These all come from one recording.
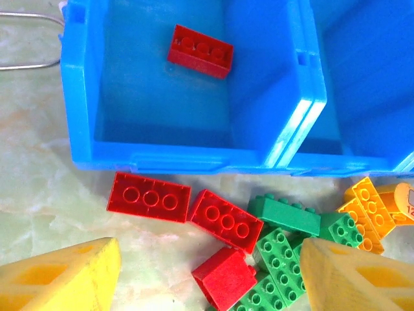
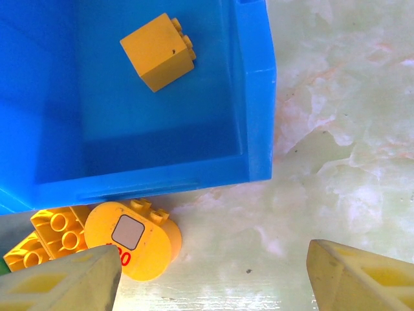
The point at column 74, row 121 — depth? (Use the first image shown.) around 14.6 cm
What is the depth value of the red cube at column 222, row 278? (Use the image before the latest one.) around 20.2 cm
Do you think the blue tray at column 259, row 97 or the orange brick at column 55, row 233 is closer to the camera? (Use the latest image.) the blue tray
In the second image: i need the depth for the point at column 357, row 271 around 6.6 cm
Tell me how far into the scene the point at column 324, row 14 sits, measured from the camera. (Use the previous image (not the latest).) around 33.7 cm
